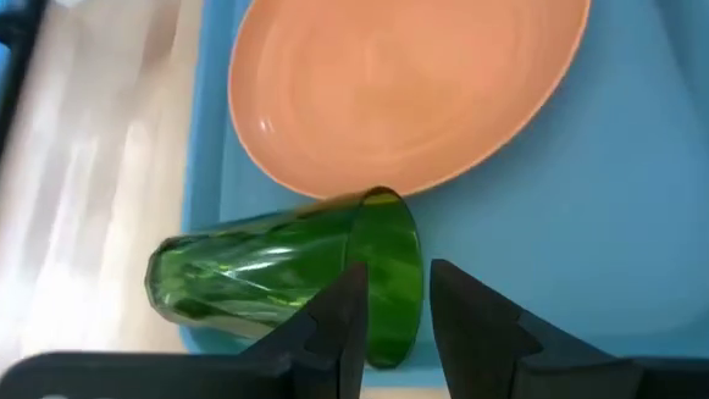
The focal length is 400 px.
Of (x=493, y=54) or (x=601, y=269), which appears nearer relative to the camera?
(x=601, y=269)

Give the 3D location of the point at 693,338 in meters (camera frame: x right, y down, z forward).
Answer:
(0.165, 0.068, 0.187)

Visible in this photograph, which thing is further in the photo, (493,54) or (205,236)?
(493,54)

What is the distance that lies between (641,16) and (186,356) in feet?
1.052

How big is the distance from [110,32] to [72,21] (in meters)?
0.102

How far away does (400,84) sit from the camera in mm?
299

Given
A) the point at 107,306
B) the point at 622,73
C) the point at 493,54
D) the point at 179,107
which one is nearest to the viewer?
the point at 622,73

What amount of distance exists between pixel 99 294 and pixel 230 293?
21.9 cm

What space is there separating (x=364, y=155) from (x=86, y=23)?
1.563 ft

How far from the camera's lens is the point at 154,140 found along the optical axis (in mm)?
399

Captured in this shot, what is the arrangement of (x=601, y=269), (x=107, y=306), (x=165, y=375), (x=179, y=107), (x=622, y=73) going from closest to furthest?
1. (x=165, y=375)
2. (x=601, y=269)
3. (x=622, y=73)
4. (x=107, y=306)
5. (x=179, y=107)

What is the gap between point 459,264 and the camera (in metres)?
0.246

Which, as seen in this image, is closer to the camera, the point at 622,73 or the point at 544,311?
the point at 544,311

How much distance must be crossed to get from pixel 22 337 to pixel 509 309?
0.487 meters

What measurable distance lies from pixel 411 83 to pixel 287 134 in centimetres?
10.5

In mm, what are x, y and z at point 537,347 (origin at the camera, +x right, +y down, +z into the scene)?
(28, 23, 60)

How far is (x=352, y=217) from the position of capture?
211mm

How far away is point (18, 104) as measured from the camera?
0.535m

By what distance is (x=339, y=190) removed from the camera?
0.280 meters

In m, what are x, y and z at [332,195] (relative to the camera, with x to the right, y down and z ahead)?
(-0.015, -0.002, 0.276)

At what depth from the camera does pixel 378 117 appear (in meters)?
0.298

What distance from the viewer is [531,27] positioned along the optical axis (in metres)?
0.267

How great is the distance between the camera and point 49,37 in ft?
1.834
